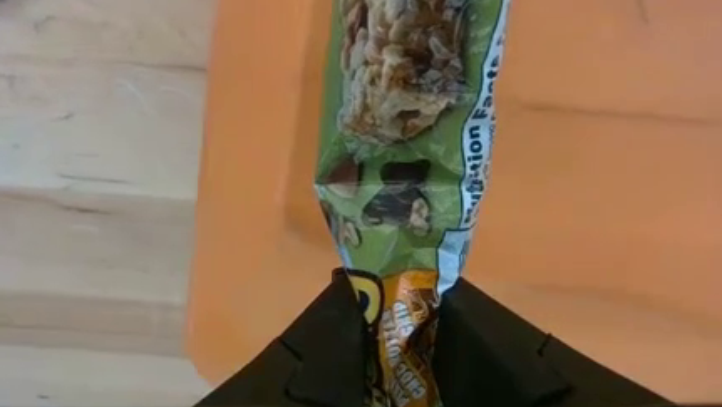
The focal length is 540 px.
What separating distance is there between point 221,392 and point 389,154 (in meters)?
0.04

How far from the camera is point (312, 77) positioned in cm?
16.5

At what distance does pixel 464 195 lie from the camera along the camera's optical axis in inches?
3.45

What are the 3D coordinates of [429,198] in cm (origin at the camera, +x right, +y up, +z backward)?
(1.1, 0.1, -8.7)

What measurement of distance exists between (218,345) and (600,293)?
0.14m

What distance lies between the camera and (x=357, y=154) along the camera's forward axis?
0.281 ft

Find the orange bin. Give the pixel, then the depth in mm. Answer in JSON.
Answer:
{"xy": [627, 158], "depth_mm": 170}

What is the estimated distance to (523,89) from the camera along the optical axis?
0.536 feet

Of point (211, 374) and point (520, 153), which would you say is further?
point (211, 374)

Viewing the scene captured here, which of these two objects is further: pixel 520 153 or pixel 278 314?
pixel 278 314

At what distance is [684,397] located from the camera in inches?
8.16

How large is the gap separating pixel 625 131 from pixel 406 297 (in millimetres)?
113

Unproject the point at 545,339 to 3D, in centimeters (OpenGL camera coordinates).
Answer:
(2.6, -1.9, -7.6)

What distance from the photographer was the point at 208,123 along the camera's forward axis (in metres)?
0.17

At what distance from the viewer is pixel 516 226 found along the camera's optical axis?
18.2 cm

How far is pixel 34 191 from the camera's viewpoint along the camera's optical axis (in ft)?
0.62

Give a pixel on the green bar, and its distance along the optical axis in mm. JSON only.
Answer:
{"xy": [397, 345], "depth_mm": 90}

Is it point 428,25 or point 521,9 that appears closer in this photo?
point 428,25

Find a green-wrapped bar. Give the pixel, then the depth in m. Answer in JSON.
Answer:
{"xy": [419, 57], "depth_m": 0.079}

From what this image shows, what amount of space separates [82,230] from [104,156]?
0.03 m
